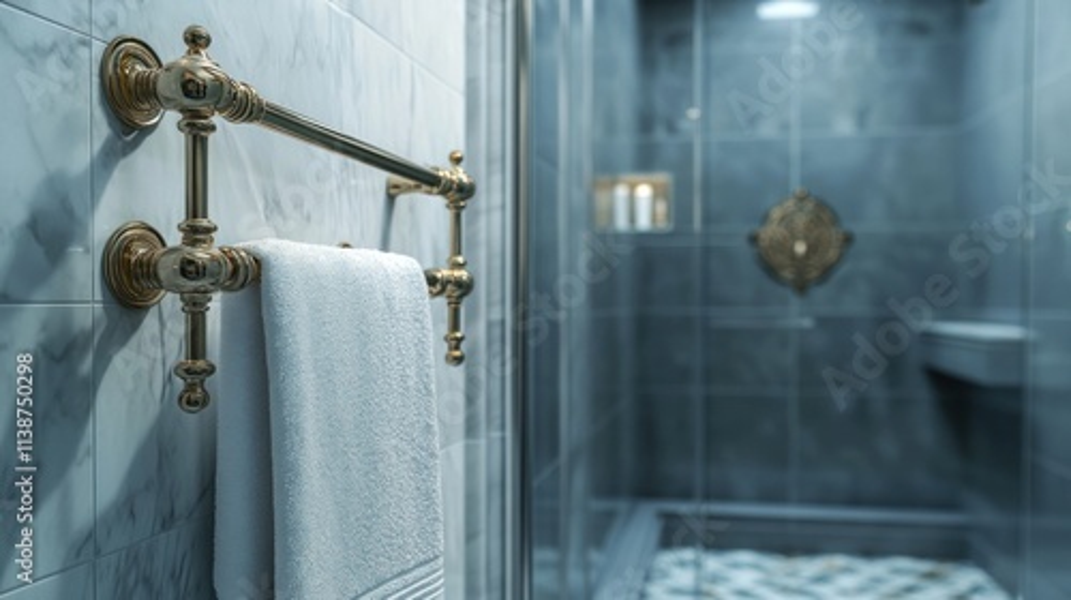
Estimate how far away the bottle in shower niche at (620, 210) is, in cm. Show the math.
Opposite edges: (621, 182), (622, 231)
True span ≈ 11.4 cm
Span in the image = √((622 - 621)² + (231 - 182)²) = 49 px
Focal length ≈ 990 px
Depth = focal length · true span / span in the image = 990 · 11.4 / 49 = 230.3 cm
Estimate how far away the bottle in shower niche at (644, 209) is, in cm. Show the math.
Opposite edges: (643, 182), (643, 230)
True span ≈ 11.3 cm
Span in the image = 230 - 182 = 48 px
Depth = focal length · true span / span in the image = 990 · 11.3 / 48 = 233.1 cm
